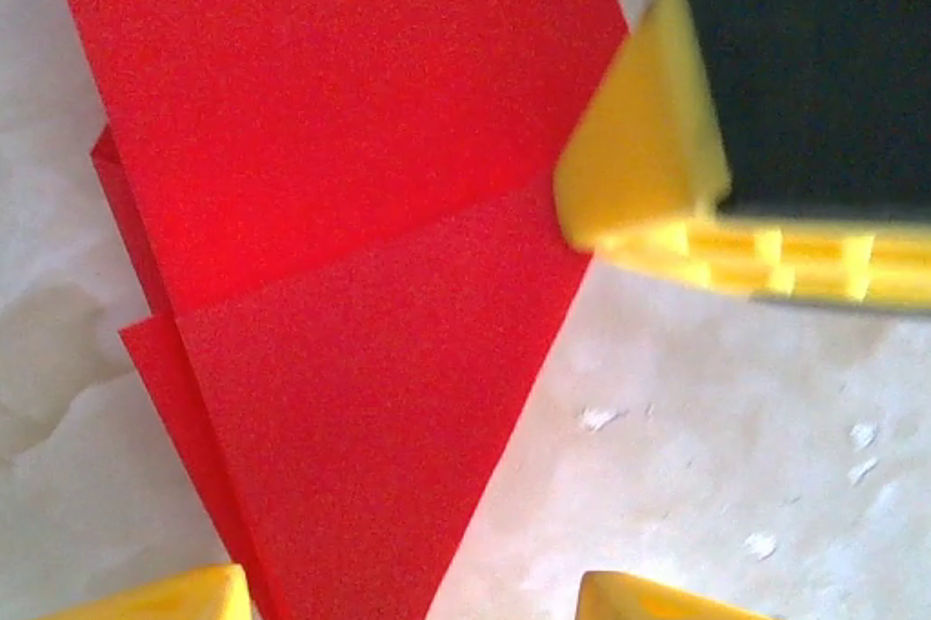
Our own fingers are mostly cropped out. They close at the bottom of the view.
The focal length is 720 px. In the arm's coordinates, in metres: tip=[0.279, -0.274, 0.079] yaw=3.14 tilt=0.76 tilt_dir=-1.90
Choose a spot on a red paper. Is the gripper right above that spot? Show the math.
Red paper: at (324, 73)
Spot straight below the gripper: (348, 584)
Error right in the image ~ -0.010 m
Error up in the image ~ 0.096 m
Image right, in the arm's axes = (cos(yaw), sin(yaw)) = (cos(3.14), sin(3.14)) = (-1.000, 0.002)
Image up, in the arm's axes = (-sin(yaw), cos(yaw)) = (-0.002, -1.000)
Move = error right * image right + error up * image up = -0.010 * (-1.000, 0.002) + 0.096 * (-0.002, -1.000) = (0.010, -0.096) m
Target = tip + move = (0.279, -0.274) + (0.010, -0.096) = (0.289, -0.370) m
Distance to move = sqrt(0.010**2 + (-0.096)**2) = 0.097 m
Lined up (within 0.02 m)? 0.097 >= 0.02, so no
